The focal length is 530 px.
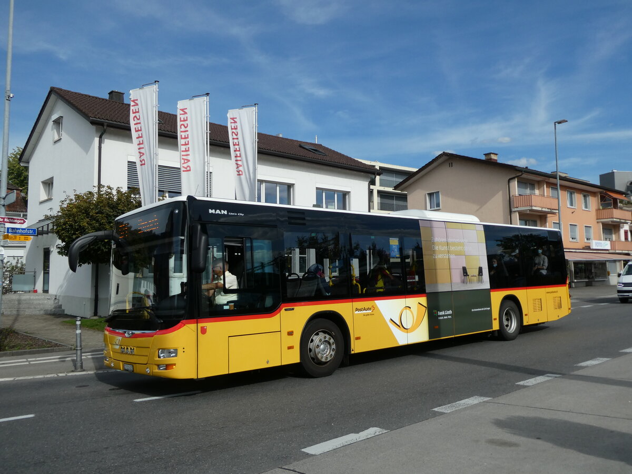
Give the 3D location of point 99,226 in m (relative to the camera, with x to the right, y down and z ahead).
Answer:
(-7.03, -0.35, 17.34)

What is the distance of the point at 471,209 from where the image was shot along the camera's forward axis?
150 ft

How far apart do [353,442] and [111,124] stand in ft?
59.2

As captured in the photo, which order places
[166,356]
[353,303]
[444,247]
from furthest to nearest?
[444,247] → [353,303] → [166,356]

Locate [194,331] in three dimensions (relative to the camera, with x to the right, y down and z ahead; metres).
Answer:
(-1.68, 1.30, 7.38)

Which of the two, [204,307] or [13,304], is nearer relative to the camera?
[204,307]

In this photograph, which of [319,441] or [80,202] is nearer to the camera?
[319,441]

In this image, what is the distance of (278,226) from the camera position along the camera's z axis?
869cm

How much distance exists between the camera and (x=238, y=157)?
17.4 metres

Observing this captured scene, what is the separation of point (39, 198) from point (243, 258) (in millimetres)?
22006

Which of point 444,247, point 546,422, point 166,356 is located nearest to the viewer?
point 546,422

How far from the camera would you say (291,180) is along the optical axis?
84.5ft

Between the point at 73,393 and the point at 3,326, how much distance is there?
1269cm

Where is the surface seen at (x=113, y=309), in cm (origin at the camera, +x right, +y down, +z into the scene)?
(-323, 116, 854)

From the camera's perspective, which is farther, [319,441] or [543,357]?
[543,357]

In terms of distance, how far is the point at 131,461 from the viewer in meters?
4.94

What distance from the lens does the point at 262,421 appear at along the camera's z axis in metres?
6.32

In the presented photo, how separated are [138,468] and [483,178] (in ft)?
142

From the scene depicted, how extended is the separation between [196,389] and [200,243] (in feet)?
8.64

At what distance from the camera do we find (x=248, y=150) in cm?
1725

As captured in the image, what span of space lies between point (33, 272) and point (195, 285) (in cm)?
2254

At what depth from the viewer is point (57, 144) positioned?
960 inches

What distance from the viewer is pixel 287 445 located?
5.34 meters
